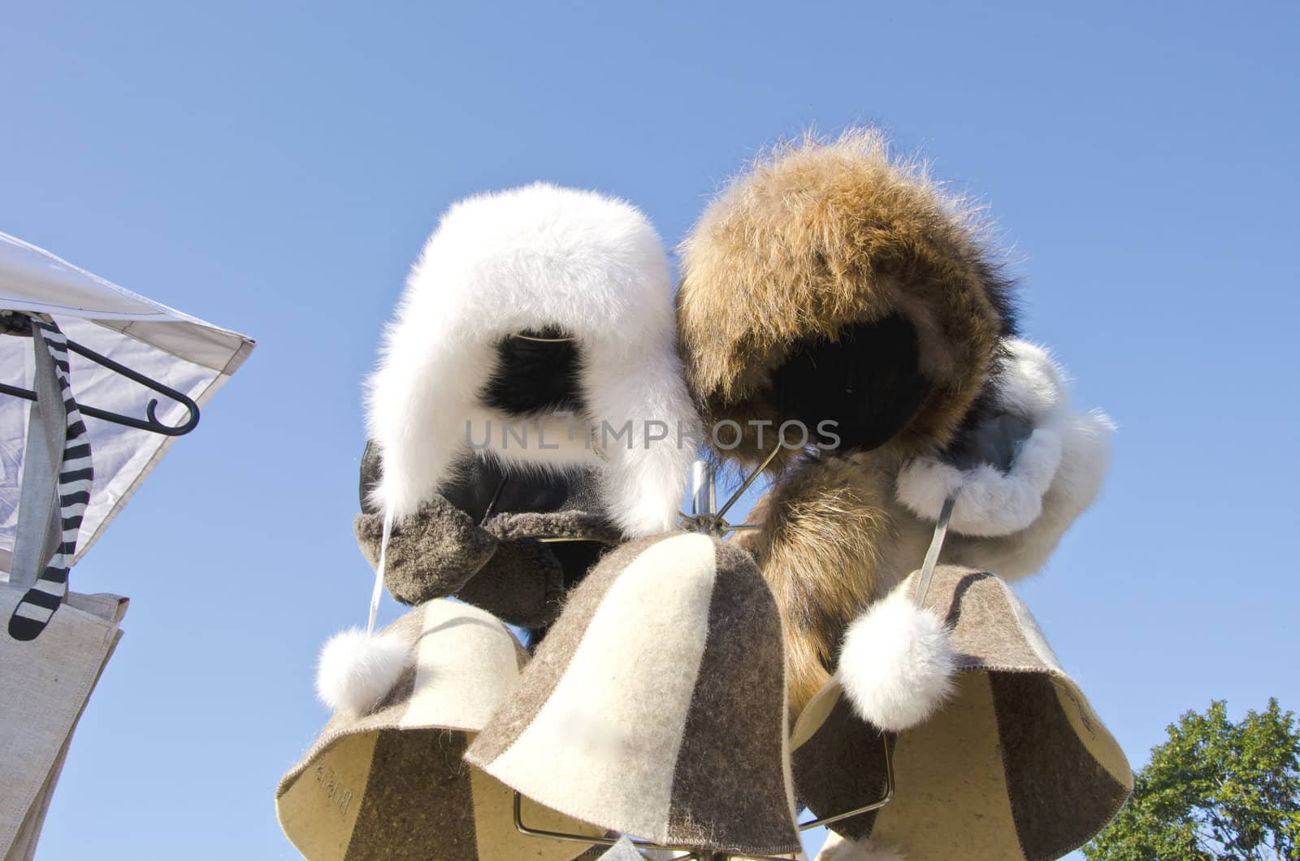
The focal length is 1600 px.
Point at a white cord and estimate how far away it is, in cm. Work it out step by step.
Position in the image: (380, 571)
Endpoints: (370, 635), (390, 508)
Size in the image = √((390 − 370)² + (635 − 508)²) = 129 px
True size ≈ 11.7 cm
Depth = focal length × true size ÷ size in the image = 1600 × 11.7 ÷ 129 = 145.1 cm
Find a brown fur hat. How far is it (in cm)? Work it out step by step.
Position in the image: (842, 298)
Endpoints: (682, 254), (998, 342)
Size in the image = √((998 − 682)² + (342 − 254)²) = 328 px
True size ≈ 28.5 cm
Depth = focal length × true size ÷ size in the image = 1600 × 28.5 ÷ 328 = 139.0 cm
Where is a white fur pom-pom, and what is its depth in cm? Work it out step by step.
Position in the image: (896, 664)
Endpoints: (894, 731), (900, 586)
Size in the image = √((900 − 894)² + (731 − 586)²) = 145 px
True size ≈ 11.7 cm
Depth = focal length × true size ÷ size in the image = 1600 × 11.7 ÷ 145 = 129.1 cm
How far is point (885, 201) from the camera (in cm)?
136.9
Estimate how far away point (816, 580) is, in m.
1.419
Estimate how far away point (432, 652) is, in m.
1.385
